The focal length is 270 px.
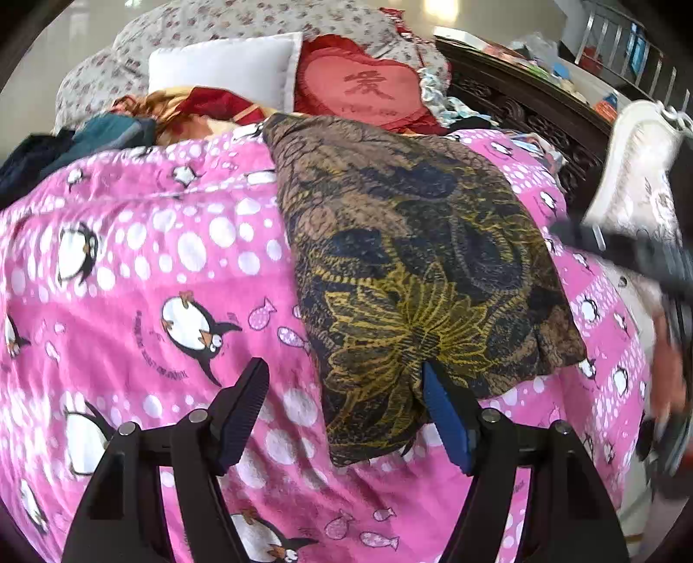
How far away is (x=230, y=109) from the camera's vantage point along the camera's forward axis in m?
0.39

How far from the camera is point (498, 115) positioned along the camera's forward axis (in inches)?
27.29

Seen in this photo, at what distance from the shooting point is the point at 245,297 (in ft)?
0.50

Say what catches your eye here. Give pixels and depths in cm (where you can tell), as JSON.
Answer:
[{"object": "brown-and-gold patterned cloth garment", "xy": [416, 269]}, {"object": "pink penguin-print blanket", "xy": [142, 276], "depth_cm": 13.1}]

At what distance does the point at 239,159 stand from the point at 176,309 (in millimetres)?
228

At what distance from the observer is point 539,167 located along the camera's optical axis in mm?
398

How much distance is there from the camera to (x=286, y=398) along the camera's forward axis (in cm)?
14.3

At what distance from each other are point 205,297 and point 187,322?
0.066 feet

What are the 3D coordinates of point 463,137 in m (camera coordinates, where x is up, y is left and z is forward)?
(0.296, -0.228, 0.412)

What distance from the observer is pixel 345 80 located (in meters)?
0.52

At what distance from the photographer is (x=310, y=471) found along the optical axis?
122mm

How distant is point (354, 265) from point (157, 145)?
567 mm

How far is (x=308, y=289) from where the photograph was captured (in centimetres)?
11.7

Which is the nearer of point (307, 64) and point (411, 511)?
point (411, 511)

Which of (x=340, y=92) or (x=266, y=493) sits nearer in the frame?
(x=266, y=493)

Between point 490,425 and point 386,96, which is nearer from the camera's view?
point 490,425

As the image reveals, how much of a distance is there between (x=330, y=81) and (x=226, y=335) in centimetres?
66.2

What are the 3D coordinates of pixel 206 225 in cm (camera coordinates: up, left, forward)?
(4.1, 8.6, 14.6)
